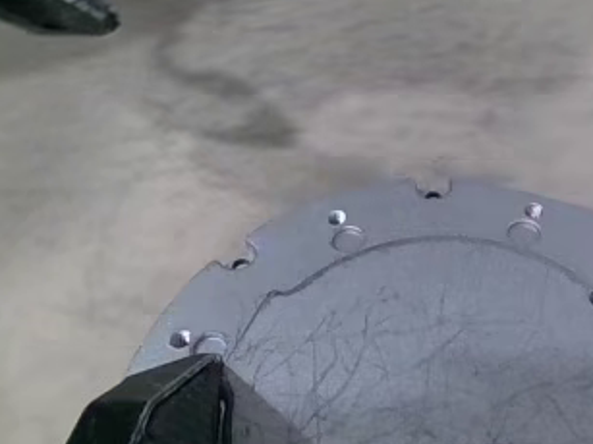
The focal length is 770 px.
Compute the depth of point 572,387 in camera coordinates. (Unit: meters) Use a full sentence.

Point 572,387 lies at roughly 0.09m from the camera.

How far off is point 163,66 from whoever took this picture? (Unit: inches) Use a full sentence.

Point 163,66 sits 10in from the camera.

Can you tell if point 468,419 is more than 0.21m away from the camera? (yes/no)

no

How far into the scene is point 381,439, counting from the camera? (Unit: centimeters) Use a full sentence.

Point 381,439 appears at a camera distance of 9cm.

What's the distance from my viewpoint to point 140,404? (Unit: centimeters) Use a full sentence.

Point 140,404 has a depth from the camera of 8cm.

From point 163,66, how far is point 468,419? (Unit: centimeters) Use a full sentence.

A string stretched from point 163,66 to point 468,419 would measure 19cm.

